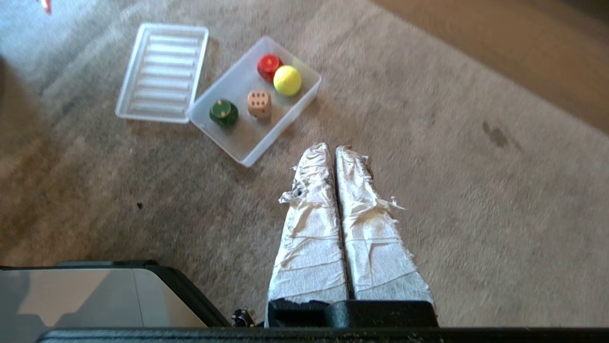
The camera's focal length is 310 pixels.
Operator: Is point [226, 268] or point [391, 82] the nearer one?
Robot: That's point [226, 268].
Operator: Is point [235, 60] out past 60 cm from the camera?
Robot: Yes.
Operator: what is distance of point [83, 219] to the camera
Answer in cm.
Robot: Point [83, 219] sits about 70.0 cm away.
